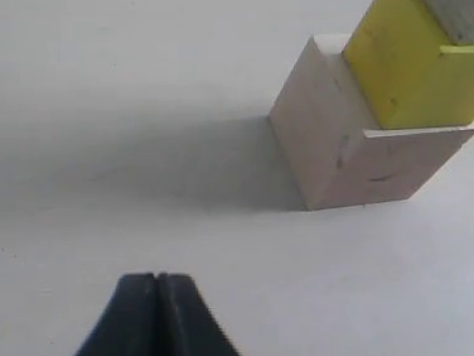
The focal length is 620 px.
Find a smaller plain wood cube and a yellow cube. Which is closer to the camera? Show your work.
Smaller plain wood cube: at (347, 163), depth: about 36.2 cm
Yellow cube: at (419, 81), depth: about 31.8 cm
Compare the depths: 31.8 < 36.2
Closer to the camera: yellow cube
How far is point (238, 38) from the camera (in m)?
0.488
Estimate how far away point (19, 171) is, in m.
0.376
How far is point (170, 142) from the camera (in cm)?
41.4
